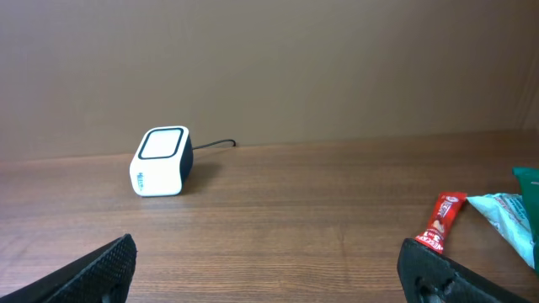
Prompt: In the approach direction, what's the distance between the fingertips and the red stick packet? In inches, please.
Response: 9.3

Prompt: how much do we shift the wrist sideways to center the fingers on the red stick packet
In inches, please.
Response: right by 9.7

